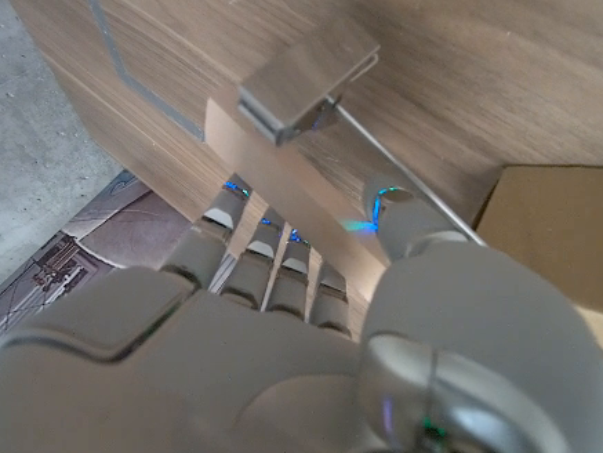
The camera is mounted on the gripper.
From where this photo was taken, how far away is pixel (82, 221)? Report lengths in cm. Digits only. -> 54.2
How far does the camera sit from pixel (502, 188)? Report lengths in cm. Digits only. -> 14.1
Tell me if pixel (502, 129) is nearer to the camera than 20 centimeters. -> yes
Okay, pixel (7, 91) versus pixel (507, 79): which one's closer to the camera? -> pixel (507, 79)
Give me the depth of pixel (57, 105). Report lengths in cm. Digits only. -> 51.9
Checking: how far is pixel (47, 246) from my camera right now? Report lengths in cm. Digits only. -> 52.2
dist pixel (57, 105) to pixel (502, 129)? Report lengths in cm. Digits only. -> 63.7
